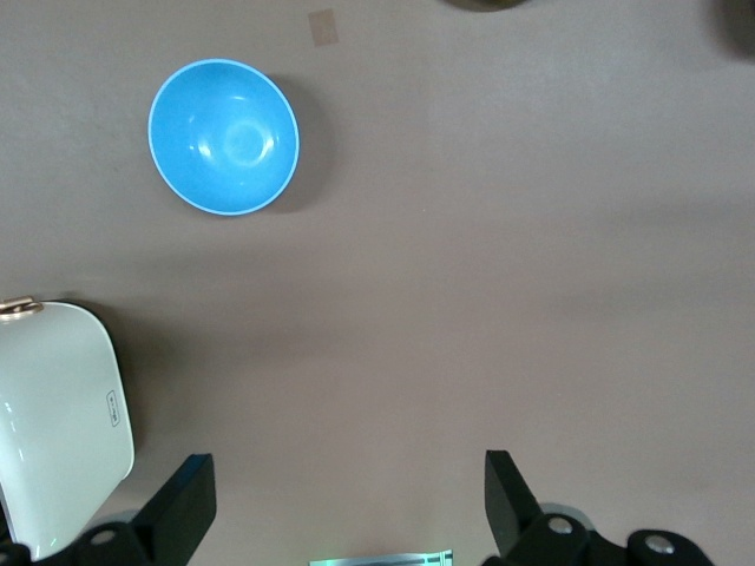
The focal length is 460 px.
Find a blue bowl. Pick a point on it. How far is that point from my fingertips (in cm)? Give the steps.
Where the fingertips would meet: pixel (352, 460), depth ≈ 16.4 cm
Blue bowl: pixel (224, 132), depth ≈ 44.9 cm
Forward = object depth − fingertip depth = 44.9 − 16.4 = 28.5 cm
Right of the fingertips ≈ -14.4 cm
Down from the fingertips ≈ -21.6 cm
Total distance = √(forward² + right² + down²) = √(28.5² + (-14.4)² + (-21.6)²) = 38.6 cm
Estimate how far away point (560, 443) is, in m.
0.57
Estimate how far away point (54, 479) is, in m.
0.41
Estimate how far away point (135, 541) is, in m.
0.10
